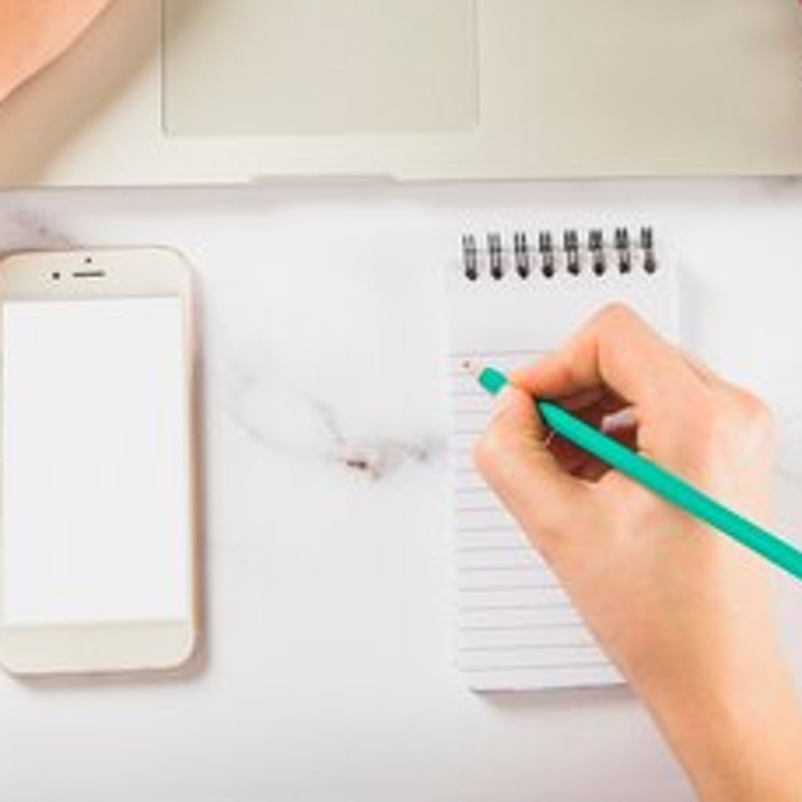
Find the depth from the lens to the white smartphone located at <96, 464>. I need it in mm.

980 millimetres

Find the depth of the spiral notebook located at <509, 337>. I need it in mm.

998 millimetres

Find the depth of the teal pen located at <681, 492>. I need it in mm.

923 millimetres

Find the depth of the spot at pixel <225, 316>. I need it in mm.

1002 millimetres

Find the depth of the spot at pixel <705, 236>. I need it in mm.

1009 millimetres

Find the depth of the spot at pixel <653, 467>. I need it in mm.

927 millimetres

